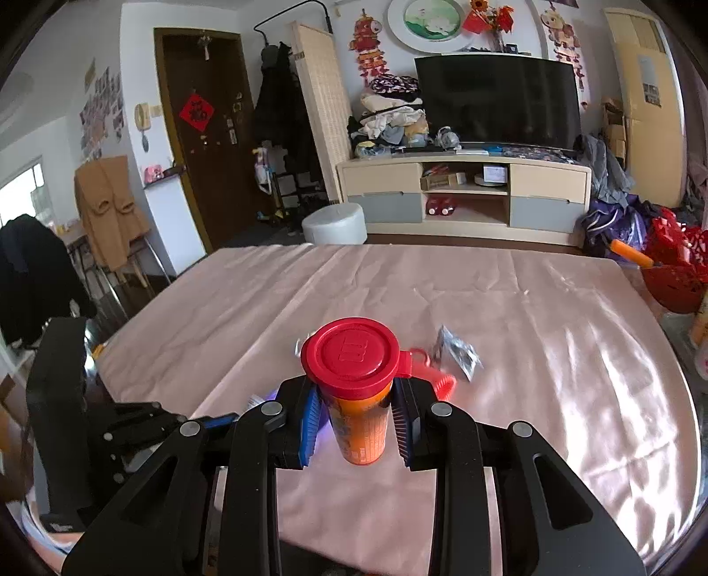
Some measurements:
[request] Could you figure out which of the point at x=226, y=77 and the point at x=498, y=304 is farther away?
[reply] That's the point at x=226, y=77.
[request] which one is more distant the point at x=394, y=357 or the point at x=259, y=254
[reply] The point at x=259, y=254 is the more distant one.
[request] What's the spatial distance between the point at x=394, y=357 and the point at x=158, y=139? A rough figure will do.
[reply] The distance is about 1.94 m.
[request] distance from camera to the point at x=158, y=139? A rough figure will do.
[reply] It's 1.20 m away.
[request] How far from the camera would you say the point at x=305, y=222 is? A rough figure will do.
[reply] The depth is 1.34 m.
[request] So how far away from us is the point at x=556, y=343 in this picture? A rough figure will do.
[reply] Around 0.25 m.
[request] Straight-line distance, the point at x=226, y=77 to the point at x=498, y=304? A rough figure will do.
[reply] 2.73 m
